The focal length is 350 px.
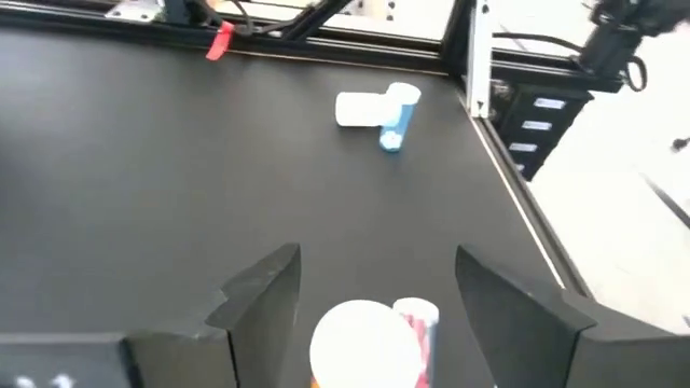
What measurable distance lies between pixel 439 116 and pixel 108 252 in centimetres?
34.4

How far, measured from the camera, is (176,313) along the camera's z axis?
209 millimetres

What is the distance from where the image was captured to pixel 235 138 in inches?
12.87

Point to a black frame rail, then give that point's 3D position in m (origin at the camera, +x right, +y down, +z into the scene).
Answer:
(457,45), at (0.146, -0.201, 0.462)

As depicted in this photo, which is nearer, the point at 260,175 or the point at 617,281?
the point at 260,175

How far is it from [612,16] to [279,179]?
51.7 cm

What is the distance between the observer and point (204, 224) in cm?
25.6

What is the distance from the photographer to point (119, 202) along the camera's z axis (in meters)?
0.258

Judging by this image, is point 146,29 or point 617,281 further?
point 617,281

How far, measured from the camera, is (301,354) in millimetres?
204

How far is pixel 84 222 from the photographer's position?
0.241 m

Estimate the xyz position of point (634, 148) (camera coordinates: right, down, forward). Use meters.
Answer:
(1.670, -0.287, 2.014)

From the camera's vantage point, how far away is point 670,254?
57.14 inches

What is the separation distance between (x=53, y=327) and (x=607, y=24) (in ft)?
2.240

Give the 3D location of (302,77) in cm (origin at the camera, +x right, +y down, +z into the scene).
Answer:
(-5.5, -14.6, 42.2)

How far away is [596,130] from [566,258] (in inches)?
89.68

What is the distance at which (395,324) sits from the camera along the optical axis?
0.152 m

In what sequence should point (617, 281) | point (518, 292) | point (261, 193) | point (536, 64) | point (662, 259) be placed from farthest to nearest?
1. point (662, 259)
2. point (617, 281)
3. point (536, 64)
4. point (261, 193)
5. point (518, 292)
